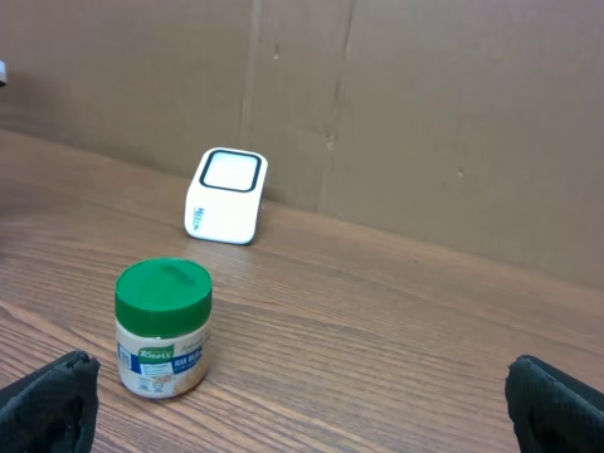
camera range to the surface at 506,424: 12.8 in
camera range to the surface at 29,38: 28.6 in
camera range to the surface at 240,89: 24.8 in
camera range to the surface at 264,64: 23.8 in
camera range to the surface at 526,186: 21.7 in
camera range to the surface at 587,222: 21.4 in
